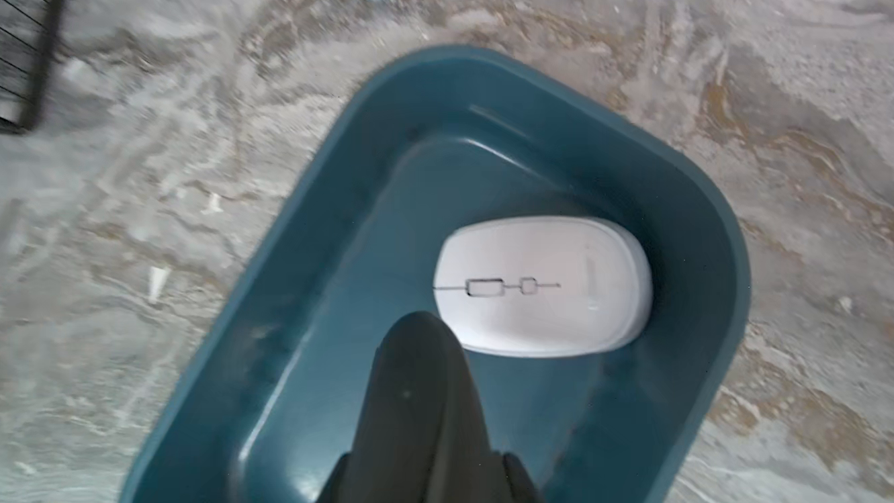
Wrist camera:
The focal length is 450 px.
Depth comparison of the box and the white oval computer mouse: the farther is the white oval computer mouse.
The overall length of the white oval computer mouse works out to 0.099m.
